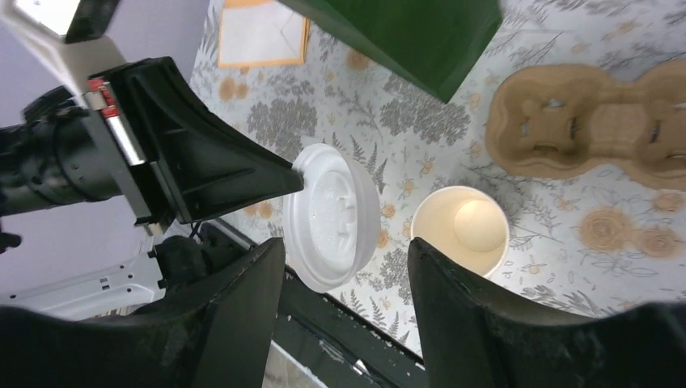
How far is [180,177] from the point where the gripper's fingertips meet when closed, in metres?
0.132

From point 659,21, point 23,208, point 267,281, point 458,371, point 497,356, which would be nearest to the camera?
point 497,356

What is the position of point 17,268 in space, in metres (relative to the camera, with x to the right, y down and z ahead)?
(-0.600, 0.129, 0.631)

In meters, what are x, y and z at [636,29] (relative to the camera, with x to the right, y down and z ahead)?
(0.280, -0.163, 0.334)

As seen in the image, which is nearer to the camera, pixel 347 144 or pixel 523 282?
pixel 523 282

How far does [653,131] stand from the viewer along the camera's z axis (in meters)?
0.316

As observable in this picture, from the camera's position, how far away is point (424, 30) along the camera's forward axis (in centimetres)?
29.1

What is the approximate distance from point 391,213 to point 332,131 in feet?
0.504

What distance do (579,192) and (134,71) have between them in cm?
40.0

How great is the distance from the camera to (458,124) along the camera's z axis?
1.393ft

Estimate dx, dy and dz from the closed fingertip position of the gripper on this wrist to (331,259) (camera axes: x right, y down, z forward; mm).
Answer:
(-9, 21, 75)

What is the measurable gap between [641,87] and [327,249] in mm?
301

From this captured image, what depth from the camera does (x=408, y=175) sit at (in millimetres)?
459

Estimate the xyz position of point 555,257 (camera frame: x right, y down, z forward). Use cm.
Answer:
(22.3, 6.3, 37.1)

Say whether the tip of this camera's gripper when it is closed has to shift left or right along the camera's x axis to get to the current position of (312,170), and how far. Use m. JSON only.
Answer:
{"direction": "left", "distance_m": 0.022}

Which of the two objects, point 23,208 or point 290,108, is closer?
point 23,208

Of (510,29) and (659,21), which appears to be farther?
(510,29)

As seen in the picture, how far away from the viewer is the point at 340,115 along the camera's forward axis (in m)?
0.514

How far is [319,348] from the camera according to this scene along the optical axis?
0.530 meters

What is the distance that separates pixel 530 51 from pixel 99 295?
589 mm

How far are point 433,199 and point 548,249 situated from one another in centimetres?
15.0

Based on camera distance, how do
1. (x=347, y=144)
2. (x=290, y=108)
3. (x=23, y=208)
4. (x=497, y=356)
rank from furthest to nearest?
1. (x=290, y=108)
2. (x=347, y=144)
3. (x=23, y=208)
4. (x=497, y=356)

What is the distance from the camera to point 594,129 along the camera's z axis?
311mm

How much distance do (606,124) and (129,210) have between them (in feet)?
2.776

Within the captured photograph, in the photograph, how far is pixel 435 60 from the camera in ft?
1.099

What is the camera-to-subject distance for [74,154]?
8.06 inches

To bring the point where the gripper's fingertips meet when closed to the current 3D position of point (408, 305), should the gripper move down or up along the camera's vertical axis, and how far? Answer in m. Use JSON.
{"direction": "down", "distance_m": 0.122}
